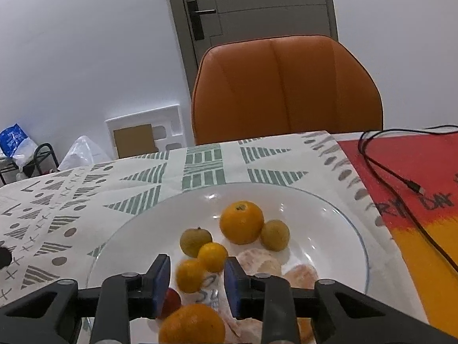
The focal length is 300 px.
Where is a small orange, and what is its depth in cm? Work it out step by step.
Position in the image: (190, 275)
Endpoints: (190, 259), (192, 293)
Size in the image = sqrt((192 - 190)^2 + (293 - 259)^2) = 34 px
Physical size ≈ 2.7 cm
Depth = focal length * physical size / size in the image = 300 * 2.7 / 34 = 23.8 cm
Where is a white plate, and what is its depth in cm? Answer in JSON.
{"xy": [338, 246], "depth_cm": 19.8}
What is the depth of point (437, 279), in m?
0.174
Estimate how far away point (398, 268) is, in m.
0.175
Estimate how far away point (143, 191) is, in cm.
38.6
